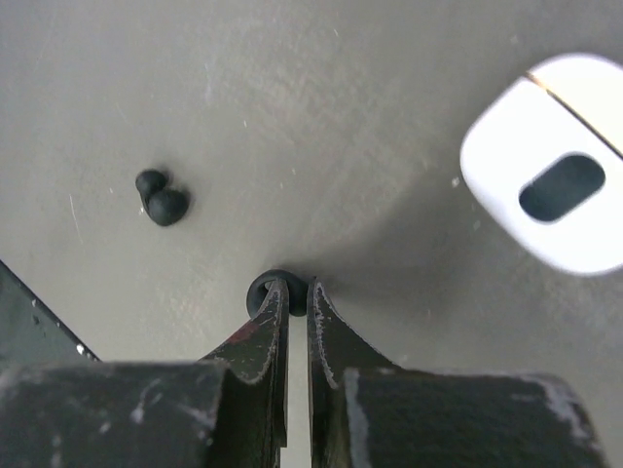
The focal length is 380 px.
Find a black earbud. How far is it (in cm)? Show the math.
Pixel: (165, 204)
Edges: (137, 177), (181, 218)
Size in the image = √((181 - 137)² + (218 - 177)²) = 60 px
True size ≈ 2.6 cm
Distance = focal length × true size / size in the image = 380 × 2.6 / 60 = 16.5 cm
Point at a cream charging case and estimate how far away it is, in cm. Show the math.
Pixel: (541, 161)
Edges: (541, 63), (541, 259)
Size in the image = 259 - 63 = 196 px
True size ≈ 5.0 cm
Distance = focal length × true size / size in the image = 380 × 5.0 / 196 = 9.7 cm
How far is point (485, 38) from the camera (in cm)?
11.3
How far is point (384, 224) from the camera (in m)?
0.137
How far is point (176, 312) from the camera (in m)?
0.188
